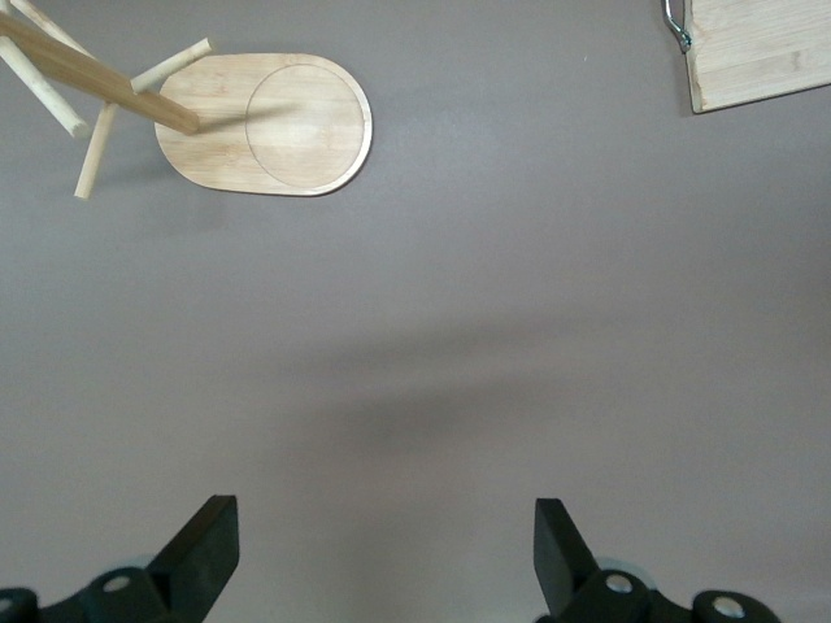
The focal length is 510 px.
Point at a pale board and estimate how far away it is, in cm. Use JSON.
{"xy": [283, 117], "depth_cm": 50.3}
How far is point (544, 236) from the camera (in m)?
0.533
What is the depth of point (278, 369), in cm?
55.9
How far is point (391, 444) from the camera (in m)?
0.575
